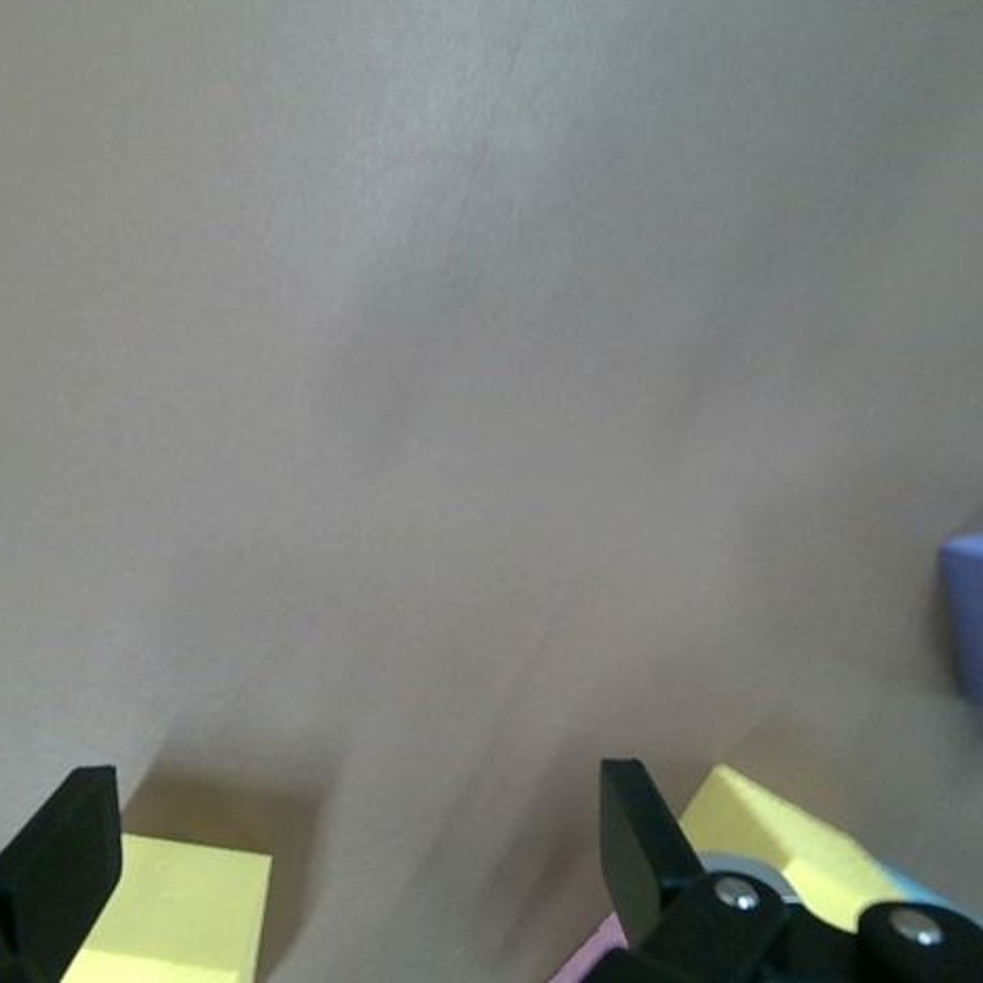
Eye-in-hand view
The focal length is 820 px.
**Would a small move of the gripper to the camera's left take it farther from the yellow block located at (182, 920)?**
No

**Is the yellow block located at (182, 920) inside a full-height crop that spans from the image's right edge to the gripper?**
No

